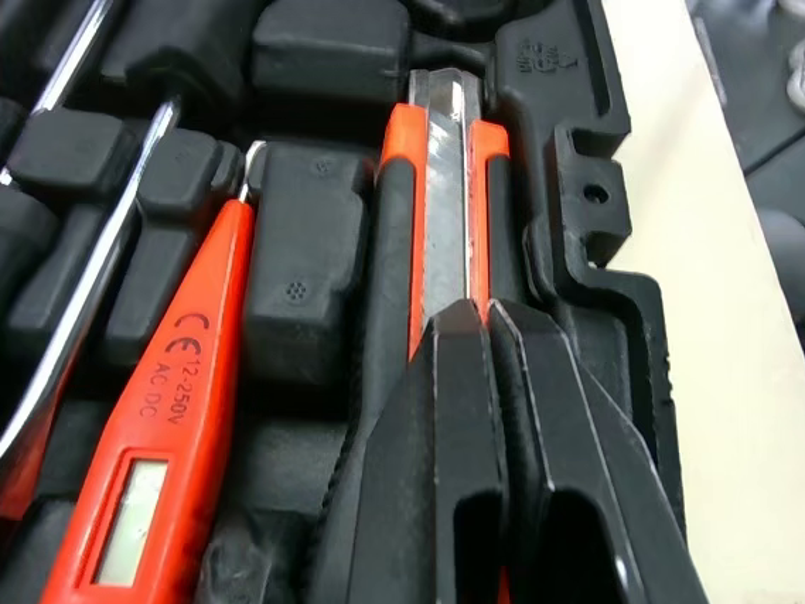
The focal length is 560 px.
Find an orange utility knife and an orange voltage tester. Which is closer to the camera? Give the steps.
Orange utility knife: pixel (446, 184), depth ≈ 12.1 cm
Orange voltage tester: pixel (163, 425), depth ≈ 8.8 cm
Depths: 8.8 < 12.1
Answer: orange voltage tester
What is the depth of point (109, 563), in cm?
7.8
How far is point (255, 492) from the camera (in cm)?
9.4
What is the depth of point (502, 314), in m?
0.098
